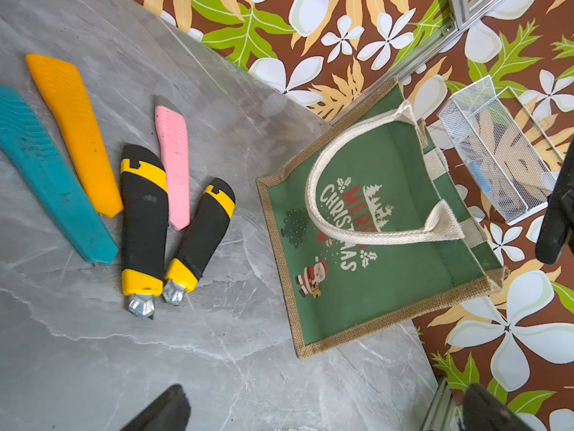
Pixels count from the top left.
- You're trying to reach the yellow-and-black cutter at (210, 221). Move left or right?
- left
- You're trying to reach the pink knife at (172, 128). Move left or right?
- left
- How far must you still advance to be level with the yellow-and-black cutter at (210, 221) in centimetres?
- about 22.5 cm
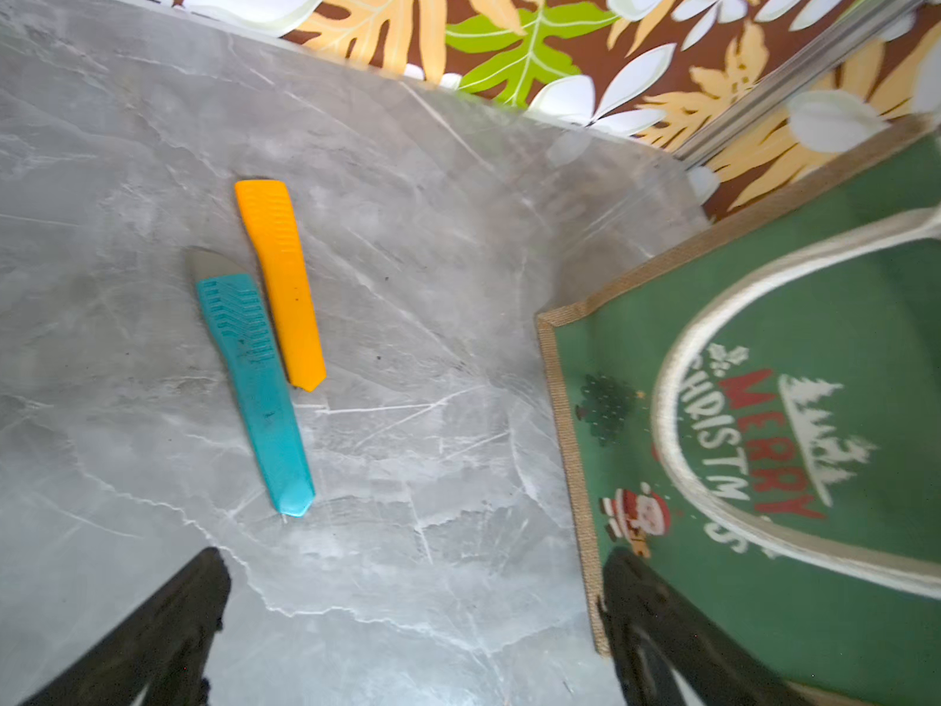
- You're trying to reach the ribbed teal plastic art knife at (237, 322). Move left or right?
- left
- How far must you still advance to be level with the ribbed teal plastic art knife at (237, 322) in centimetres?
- about 15.6 cm
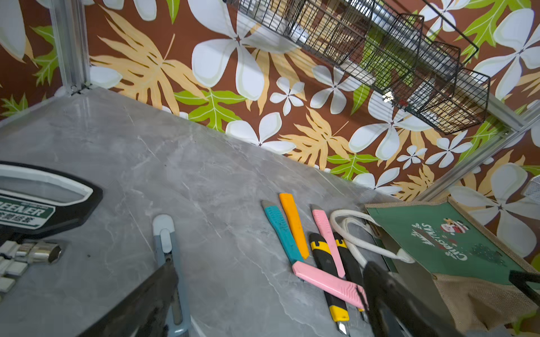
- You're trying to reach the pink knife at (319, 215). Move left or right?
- right
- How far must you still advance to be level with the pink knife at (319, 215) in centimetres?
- about 29.0 cm
